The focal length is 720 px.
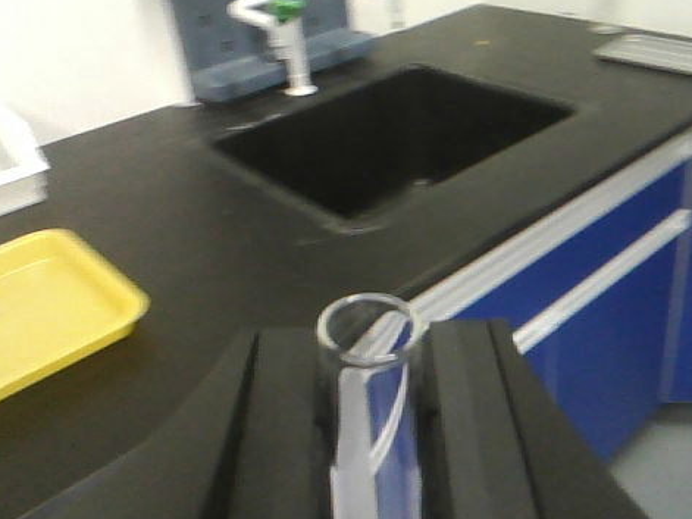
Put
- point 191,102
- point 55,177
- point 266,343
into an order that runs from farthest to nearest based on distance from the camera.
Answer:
point 191,102 > point 55,177 > point 266,343

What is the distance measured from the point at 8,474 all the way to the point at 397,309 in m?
0.61

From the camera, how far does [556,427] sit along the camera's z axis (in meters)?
0.09

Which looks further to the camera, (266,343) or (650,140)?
(650,140)

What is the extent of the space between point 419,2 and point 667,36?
21.73 inches

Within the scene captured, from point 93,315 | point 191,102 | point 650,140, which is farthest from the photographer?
point 191,102

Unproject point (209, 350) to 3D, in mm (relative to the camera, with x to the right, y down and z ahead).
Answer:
(-134, 90, 733)

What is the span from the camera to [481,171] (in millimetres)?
1000

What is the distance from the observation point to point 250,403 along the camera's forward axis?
101 mm

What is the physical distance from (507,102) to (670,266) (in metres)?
0.43

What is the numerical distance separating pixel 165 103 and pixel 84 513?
133.3 centimetres

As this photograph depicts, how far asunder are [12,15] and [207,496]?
1.23 metres

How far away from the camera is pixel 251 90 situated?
1.31 metres

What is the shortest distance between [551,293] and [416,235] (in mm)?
292

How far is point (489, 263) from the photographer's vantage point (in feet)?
3.00

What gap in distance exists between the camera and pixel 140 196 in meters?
1.03

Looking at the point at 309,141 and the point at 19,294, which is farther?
the point at 309,141

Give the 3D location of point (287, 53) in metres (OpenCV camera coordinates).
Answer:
(-0.106, -0.372, 1.288)

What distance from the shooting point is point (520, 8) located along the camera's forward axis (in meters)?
1.68

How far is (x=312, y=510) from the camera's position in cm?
8.2

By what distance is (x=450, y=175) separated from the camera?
1.47 metres

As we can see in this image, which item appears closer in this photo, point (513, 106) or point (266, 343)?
point (266, 343)

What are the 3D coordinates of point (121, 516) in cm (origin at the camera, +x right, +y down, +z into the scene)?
(-2.2, 2.6, 7.6)
